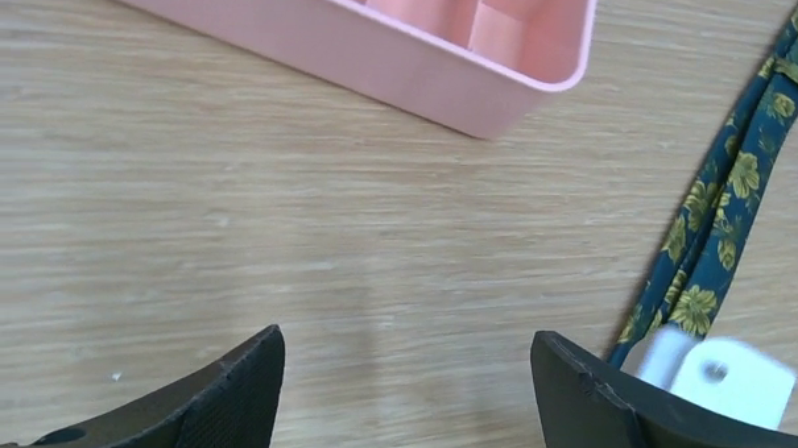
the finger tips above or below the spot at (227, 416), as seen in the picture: above
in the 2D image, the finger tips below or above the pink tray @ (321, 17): below
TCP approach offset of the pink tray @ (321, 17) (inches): 7.6
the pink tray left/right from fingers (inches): 1.9 to the left
